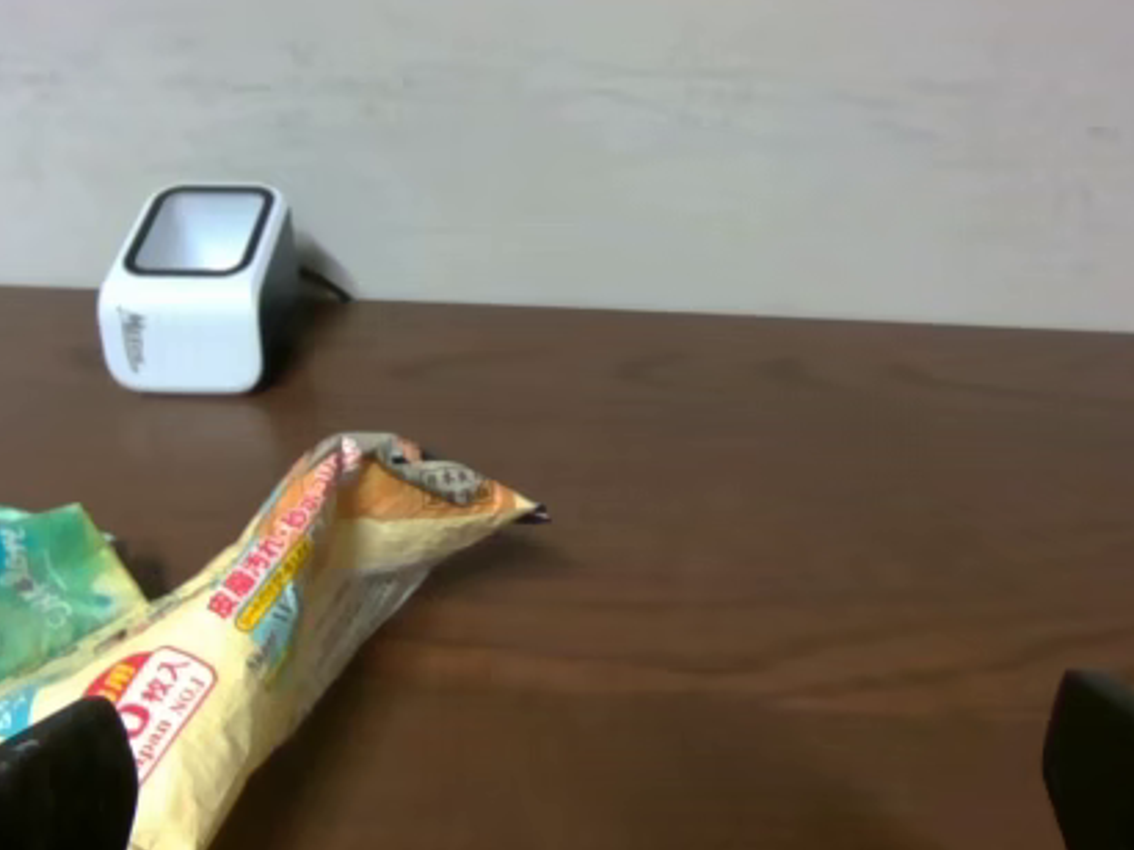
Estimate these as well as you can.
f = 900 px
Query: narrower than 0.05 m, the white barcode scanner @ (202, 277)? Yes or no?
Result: No
